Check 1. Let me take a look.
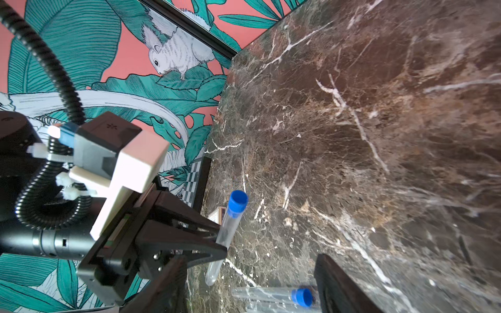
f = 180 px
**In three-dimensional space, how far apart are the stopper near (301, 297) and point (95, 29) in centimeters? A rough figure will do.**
75 cm.

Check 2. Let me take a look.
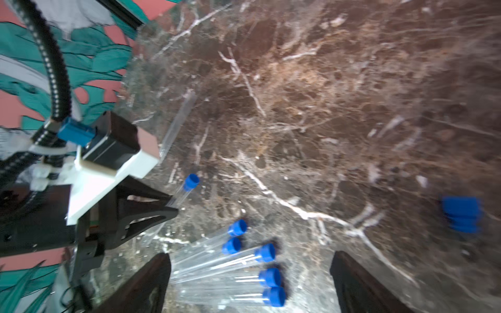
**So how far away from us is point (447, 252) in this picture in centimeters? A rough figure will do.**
12 cm.

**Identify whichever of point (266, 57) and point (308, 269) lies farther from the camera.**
Point (266, 57).

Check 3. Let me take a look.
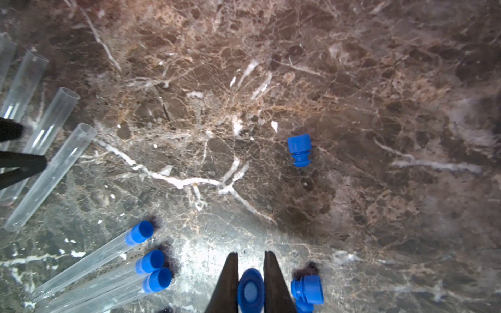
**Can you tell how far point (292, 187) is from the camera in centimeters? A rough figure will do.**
13 cm.

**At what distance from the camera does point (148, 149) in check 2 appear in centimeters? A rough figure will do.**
14 cm.

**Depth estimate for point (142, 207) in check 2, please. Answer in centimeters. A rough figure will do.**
19 cm.

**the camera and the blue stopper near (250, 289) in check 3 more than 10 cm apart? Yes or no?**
No.

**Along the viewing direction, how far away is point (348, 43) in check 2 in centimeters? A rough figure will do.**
19 cm.

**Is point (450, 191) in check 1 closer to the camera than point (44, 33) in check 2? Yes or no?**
No.

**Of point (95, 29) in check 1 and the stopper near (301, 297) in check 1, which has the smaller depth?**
The stopper near (301, 297) in check 1.

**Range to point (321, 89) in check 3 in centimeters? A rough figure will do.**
13 cm.

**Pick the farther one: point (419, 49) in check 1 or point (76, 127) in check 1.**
Point (419, 49) in check 1.

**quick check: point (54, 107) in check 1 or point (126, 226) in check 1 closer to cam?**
Point (126, 226) in check 1.

